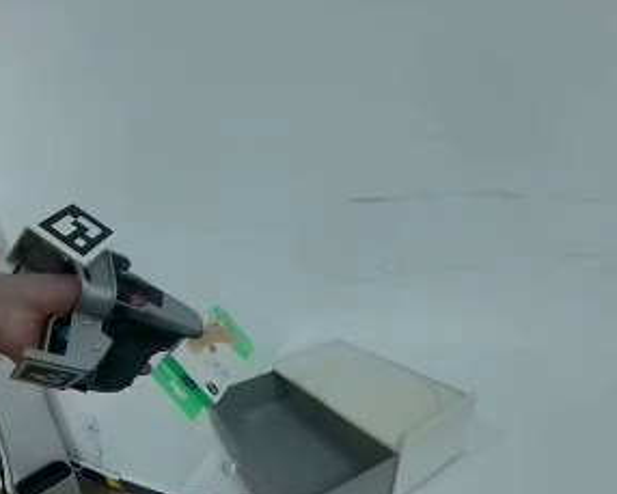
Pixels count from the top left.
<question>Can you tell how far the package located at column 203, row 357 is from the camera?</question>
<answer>It's about 30.5cm away.</answer>
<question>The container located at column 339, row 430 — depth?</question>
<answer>Depth: 27.7cm.</answer>
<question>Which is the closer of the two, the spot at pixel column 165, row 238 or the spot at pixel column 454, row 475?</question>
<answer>Pretty sure it's the spot at pixel column 454, row 475.</answer>
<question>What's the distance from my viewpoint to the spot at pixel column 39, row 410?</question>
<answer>About 74.5cm from the camera.</answer>
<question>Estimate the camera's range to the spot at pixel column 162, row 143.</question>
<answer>Somewhere near 64.1cm.</answer>
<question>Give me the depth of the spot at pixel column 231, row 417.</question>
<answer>32.5cm from the camera.</answer>
